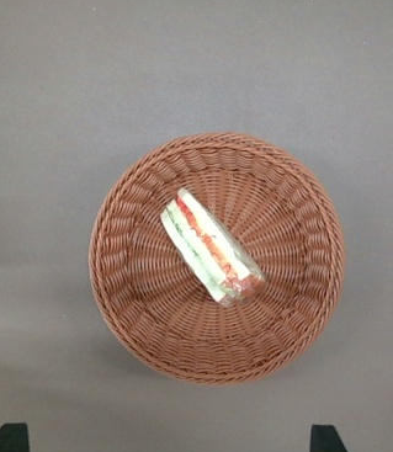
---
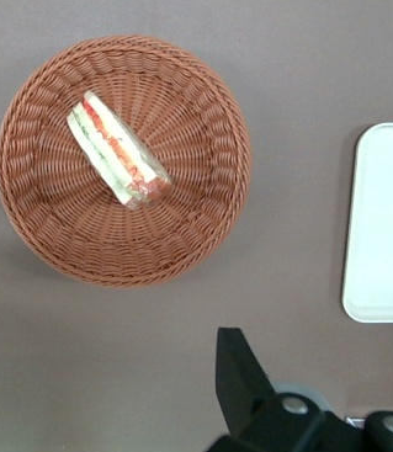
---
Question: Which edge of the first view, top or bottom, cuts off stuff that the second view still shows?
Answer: bottom

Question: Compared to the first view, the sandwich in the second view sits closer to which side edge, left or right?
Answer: left

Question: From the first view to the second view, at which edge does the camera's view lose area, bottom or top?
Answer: top

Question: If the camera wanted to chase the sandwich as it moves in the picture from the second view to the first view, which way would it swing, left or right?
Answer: right

